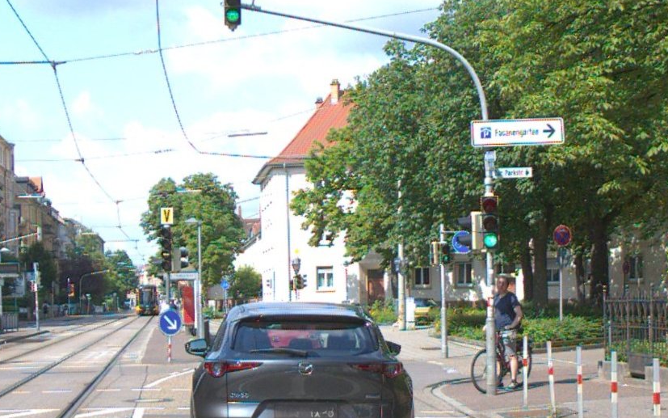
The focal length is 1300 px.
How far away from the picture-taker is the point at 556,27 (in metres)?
30.9

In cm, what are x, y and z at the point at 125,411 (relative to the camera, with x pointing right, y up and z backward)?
(-291, -267, -1794)

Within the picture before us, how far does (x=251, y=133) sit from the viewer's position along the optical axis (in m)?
55.8

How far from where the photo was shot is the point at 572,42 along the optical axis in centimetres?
3228

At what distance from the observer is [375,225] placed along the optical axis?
71.1 metres

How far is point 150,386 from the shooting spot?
2291cm

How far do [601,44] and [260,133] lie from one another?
27.4 m

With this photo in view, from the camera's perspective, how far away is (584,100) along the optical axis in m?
29.0

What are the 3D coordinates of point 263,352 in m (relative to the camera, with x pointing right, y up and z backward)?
(-0.52, -1.01, -9.66)

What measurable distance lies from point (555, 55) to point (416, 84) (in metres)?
10.7

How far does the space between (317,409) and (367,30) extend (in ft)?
40.0

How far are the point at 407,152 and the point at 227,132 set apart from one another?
1691 centimetres

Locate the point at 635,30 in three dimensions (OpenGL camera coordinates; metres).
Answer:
(6.98, 3.93, -30.83)

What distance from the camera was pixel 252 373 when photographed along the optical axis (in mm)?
9599

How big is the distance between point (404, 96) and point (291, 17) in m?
20.3

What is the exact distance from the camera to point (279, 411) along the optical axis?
9630 mm

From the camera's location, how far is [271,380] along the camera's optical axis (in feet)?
31.5
